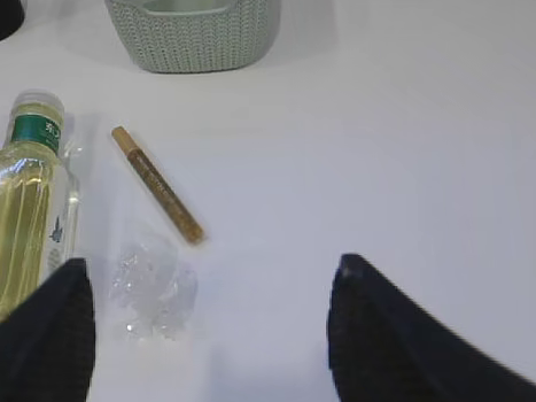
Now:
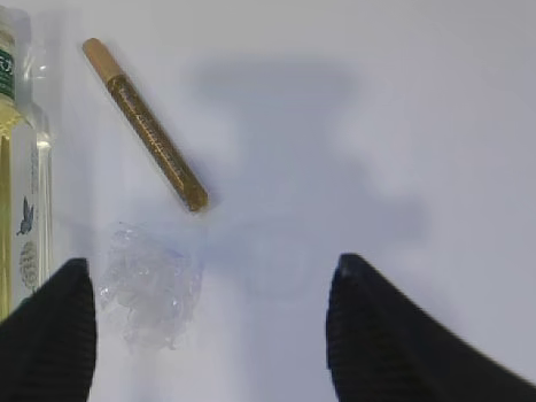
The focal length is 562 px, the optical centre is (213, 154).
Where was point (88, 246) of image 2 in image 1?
[102, 270]
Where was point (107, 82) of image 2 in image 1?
[128, 153]
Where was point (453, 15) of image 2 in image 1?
[391, 115]
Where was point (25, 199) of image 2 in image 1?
[58, 218]
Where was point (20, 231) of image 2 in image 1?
[51, 239]
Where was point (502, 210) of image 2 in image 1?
[441, 244]
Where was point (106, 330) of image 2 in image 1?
[109, 336]
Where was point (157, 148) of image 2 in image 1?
[164, 195]
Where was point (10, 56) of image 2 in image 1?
[59, 129]
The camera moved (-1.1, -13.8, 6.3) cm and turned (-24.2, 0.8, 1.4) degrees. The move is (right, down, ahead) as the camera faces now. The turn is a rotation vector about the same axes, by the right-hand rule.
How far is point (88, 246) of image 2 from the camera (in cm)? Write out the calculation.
In image 1: (102, 270)
Lens distortion: small
With the camera's turn undone = (102, 270) rotated by (24.2, -0.8, -1.4) degrees = (93, 32)
Disparity in y = 32 - 246 = -214 px
Pixels from centre = 32 - 154 = -122 px
Depth = (focal length * move down - pixels from centre * move ahead) / disparity = (562 * (-13.8) - (-122) * 6.3) / (-214) = (-7755.6 - (-768.6)) / (-214) = -6987 / (-214) = 32.6 cm
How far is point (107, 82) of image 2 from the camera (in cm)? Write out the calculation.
In image 1: (128, 153)
Lens distortion: small
With the camera's turn undone = (128, 153) rotated by (24.2, -0.8, -1.4) degrees = (108, -98)
Disparity in y = -98 - 82 = -180 px
Pixels from centre = -98 - 154 = -252 px
Depth = (focal length * move down - pixels from centre * move ahead) / disparity = (562 * (-13.8) - (-252) * 6.3) / (-180) = (-7755.6 - (-1587.6)) / (-180) = -6168 / (-180) = 34.3 cm
